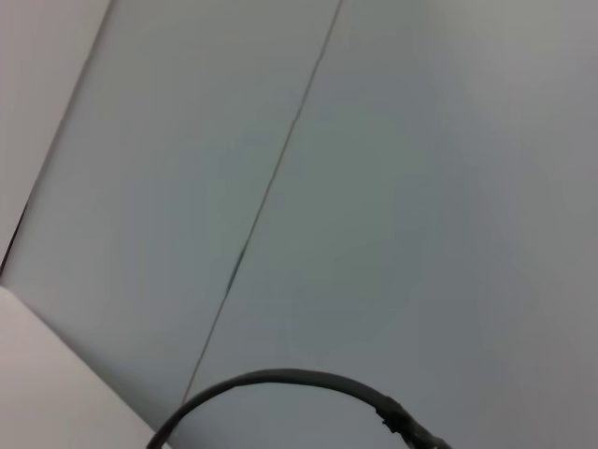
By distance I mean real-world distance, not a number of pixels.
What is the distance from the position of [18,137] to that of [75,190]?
0.103 meters

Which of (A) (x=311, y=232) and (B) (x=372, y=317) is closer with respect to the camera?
(B) (x=372, y=317)

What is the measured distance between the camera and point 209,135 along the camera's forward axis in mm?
618

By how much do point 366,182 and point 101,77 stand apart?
449 mm

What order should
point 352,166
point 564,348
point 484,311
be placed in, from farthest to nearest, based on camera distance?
point 352,166 → point 484,311 → point 564,348

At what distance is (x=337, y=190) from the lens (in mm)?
503

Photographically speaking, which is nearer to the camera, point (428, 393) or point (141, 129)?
point (428, 393)

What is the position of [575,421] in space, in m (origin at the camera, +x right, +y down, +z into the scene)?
(0.165, 0.119, 0.348)

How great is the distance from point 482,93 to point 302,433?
30.9 cm

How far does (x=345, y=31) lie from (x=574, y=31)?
20.9 centimetres

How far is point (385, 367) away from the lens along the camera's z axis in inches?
17.18

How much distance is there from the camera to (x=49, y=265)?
0.738 metres

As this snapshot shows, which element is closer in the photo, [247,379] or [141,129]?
[247,379]

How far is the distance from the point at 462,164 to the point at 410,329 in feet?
0.434

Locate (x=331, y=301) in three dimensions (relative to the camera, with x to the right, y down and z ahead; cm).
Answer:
(2.2, 6.5, 48.2)

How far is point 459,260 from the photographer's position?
41.8cm

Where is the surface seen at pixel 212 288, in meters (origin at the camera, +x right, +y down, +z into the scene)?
(-0.094, 0.063, 0.571)

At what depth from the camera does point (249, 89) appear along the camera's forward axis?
1.957 feet

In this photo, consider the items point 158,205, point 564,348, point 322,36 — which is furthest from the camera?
point 158,205

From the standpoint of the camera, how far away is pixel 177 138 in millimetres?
645

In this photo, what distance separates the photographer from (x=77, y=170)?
0.746 meters

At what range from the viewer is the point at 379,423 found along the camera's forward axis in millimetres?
430

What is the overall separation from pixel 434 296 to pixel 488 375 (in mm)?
67
